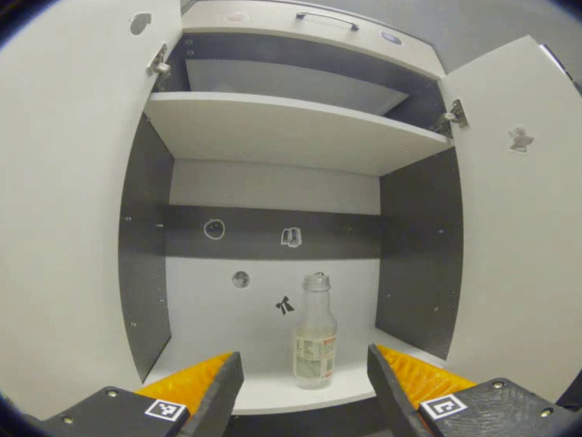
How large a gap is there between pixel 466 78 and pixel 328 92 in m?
0.29

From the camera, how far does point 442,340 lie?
0.35 m

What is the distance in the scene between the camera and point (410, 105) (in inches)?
18.34

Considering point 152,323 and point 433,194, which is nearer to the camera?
point 152,323

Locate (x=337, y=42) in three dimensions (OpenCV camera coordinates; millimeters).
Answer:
(74, -329, 314)

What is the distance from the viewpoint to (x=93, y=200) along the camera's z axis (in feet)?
0.57

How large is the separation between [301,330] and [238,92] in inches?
21.39

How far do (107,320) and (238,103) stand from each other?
1.083ft

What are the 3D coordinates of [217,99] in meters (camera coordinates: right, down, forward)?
(-0.096, -0.178, 0.287)

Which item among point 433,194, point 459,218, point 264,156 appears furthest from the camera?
point 264,156

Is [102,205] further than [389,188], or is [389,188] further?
[389,188]

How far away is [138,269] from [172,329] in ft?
0.81

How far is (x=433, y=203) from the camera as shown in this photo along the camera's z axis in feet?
1.40

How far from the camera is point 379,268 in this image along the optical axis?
0.58 m

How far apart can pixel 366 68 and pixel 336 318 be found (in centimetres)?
61.2

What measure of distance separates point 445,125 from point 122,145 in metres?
0.50

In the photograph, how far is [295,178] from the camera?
0.56 m

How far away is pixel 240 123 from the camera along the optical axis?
357 millimetres

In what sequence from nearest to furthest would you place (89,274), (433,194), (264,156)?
(89,274) → (433,194) → (264,156)

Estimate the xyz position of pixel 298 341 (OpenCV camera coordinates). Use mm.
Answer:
(9, 195, 315)

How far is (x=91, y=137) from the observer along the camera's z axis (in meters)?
0.15

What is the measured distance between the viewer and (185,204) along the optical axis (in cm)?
50.5
